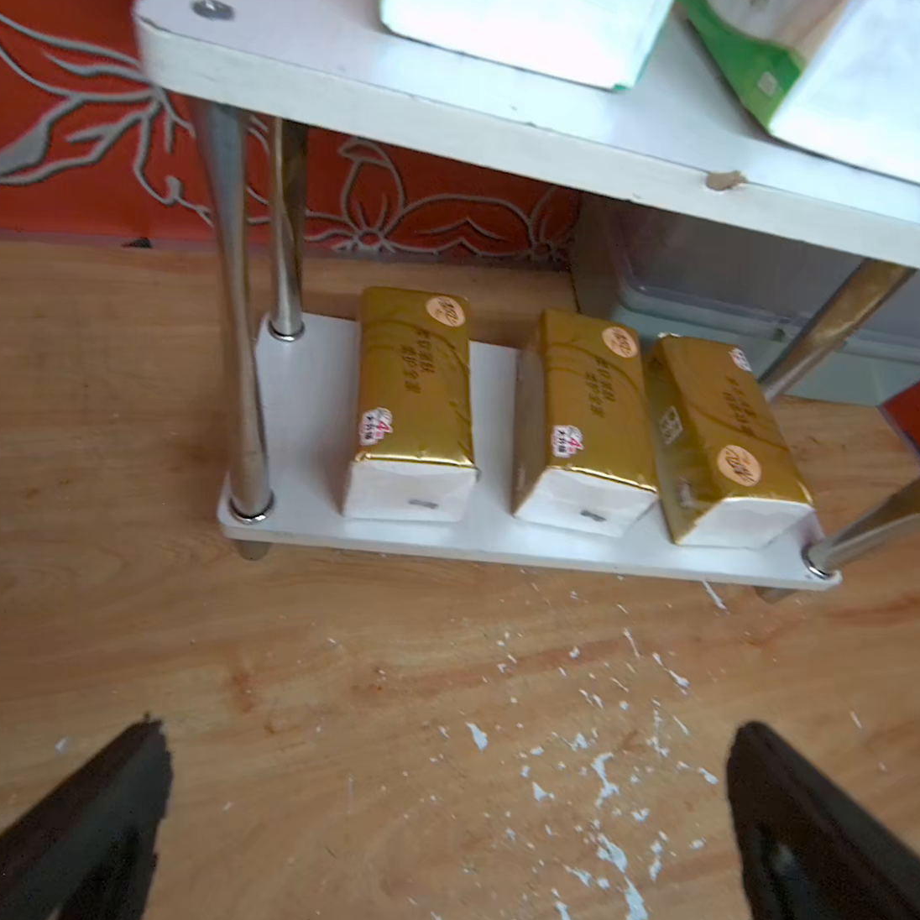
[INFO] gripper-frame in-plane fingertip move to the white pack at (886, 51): 15cm to the right and 11cm up.
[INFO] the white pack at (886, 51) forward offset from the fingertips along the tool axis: 16cm.
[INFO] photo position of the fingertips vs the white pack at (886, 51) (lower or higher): Lower.
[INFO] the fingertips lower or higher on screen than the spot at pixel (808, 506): Lower.
